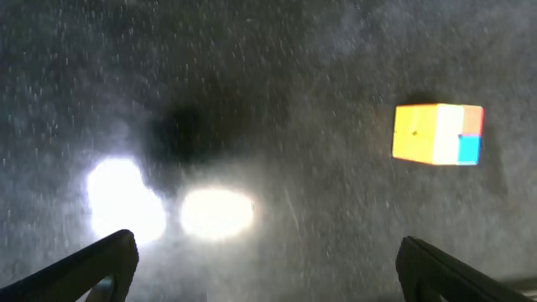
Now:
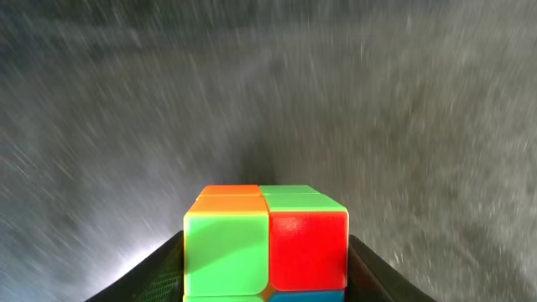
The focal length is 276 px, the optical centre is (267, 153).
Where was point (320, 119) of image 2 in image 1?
[442, 30]
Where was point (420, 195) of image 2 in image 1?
[473, 100]
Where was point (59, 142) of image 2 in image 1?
out of view
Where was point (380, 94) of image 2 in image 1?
[476, 29]
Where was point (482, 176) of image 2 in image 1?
[503, 102]
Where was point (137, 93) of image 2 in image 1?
out of view
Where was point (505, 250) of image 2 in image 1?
[497, 146]
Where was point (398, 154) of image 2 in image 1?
[471, 71]
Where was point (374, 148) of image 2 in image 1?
[462, 61]
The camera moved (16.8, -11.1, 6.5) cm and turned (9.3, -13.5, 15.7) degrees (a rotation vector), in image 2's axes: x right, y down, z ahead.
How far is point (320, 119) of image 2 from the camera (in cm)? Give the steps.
Same point in image 1: (442, 30)
Lens distortion: small
With the camera's turn undone = (442, 30) rotated by (-9.3, 13.5, -15.7) degrees = (489, 8)
Shift in x = 489 − 320 = 169 px
Pixels from centre = 489 − 267 = 222 px
Depth = (focal length × move right − pixels from centre × move ahead) ÷ shift = (276 × 16.8 − 222 × 6.5) ÷ 169 = (4636.8 − 1443) ÷ 169 = 3193.8 ÷ 169 = 18.9 cm
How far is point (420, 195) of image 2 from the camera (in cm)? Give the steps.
Same point in image 1: (473, 100)
Lens distortion: small
With the camera's turn undone = (473, 100) rotated by (-9.3, 13.5, -15.7) degrees = (563, 65)
Shift in x = 563 − 420 = 143 px
Pixels from centre = 563 − 267 = 296 px
Depth = (focal length × move right − pixels from centre × move ahead) ÷ shift = (276 × 16.8 − 296 × 6.5) ÷ 143 = (4636.8 − 1924) ÷ 143 = 2712.8 ÷ 143 = 19.0 cm
